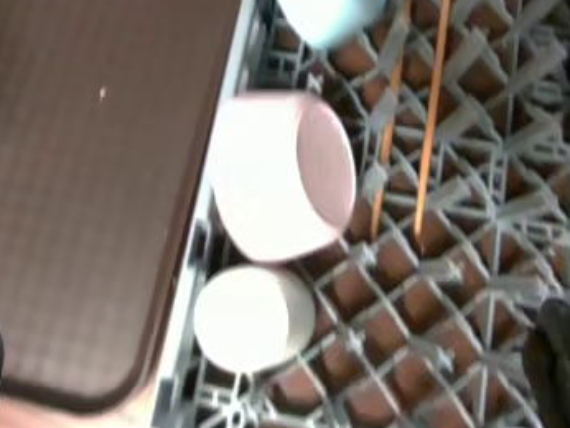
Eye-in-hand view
How far must the jaws travel forward to reach the level of the brown serving tray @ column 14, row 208? In inches, please.

Around 12.3 inches forward.

From the wrist camera, does the brown serving tray show up left or right of the gripper?

Easy: left.

